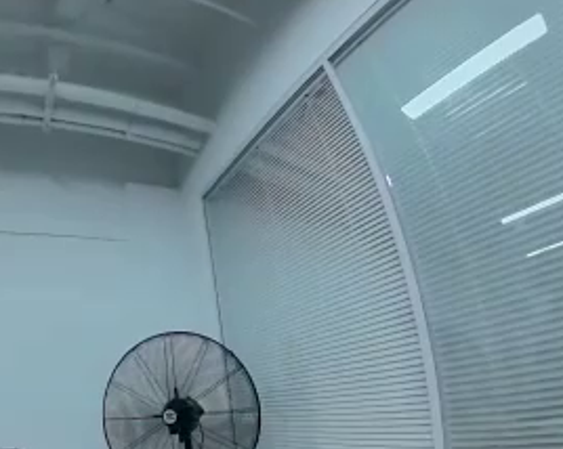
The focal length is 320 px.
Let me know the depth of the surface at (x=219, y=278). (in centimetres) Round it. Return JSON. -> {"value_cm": 181}
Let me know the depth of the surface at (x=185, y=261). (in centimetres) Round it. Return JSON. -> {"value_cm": 200}
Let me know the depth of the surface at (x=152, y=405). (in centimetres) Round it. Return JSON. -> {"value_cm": 117}
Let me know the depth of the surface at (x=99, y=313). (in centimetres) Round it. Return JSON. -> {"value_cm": 149}
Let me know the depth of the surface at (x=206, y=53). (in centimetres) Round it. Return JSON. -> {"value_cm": 236}
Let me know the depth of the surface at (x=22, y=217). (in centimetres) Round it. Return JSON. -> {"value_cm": 152}
